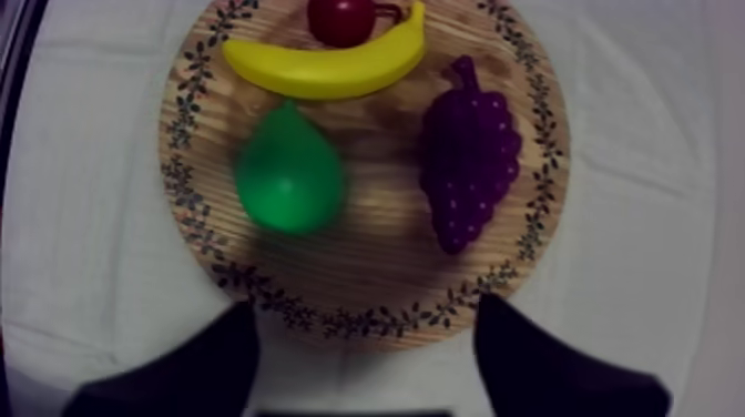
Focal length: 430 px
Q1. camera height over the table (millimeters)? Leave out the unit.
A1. 288

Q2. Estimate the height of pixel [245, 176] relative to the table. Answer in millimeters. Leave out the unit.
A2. 49

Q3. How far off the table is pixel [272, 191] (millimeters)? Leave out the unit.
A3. 58

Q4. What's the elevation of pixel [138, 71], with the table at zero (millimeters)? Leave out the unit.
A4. 0

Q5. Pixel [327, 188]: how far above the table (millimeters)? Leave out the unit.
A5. 52

